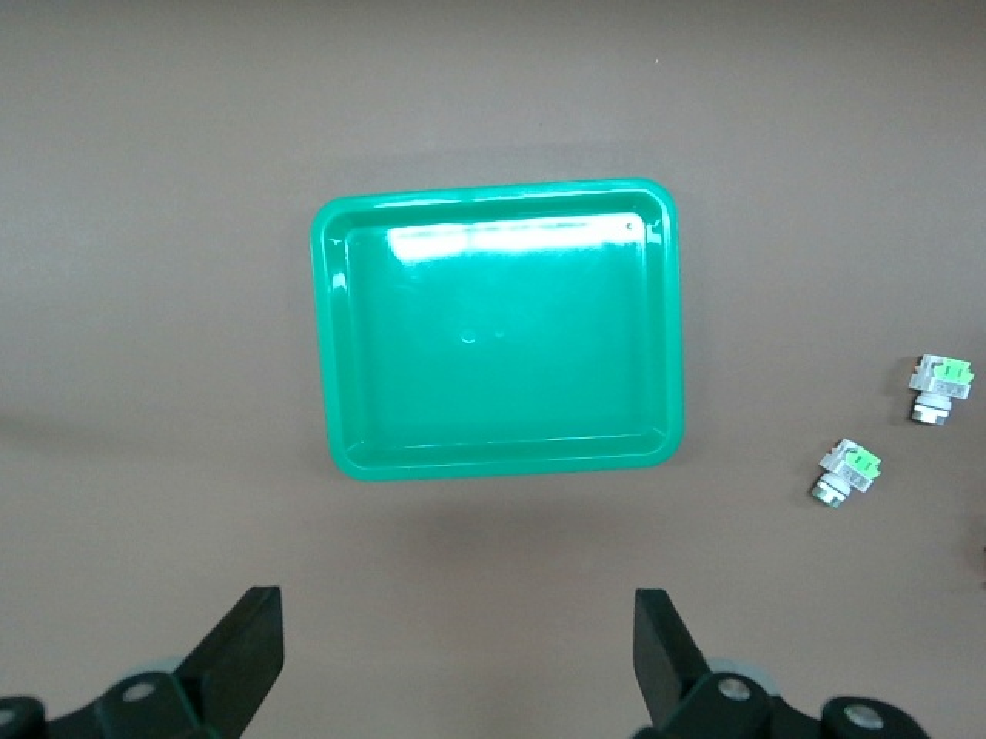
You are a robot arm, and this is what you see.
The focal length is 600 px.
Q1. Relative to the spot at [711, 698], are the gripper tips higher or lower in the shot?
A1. higher

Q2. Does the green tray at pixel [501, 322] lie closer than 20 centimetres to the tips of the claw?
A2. no

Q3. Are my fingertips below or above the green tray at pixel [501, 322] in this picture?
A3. below

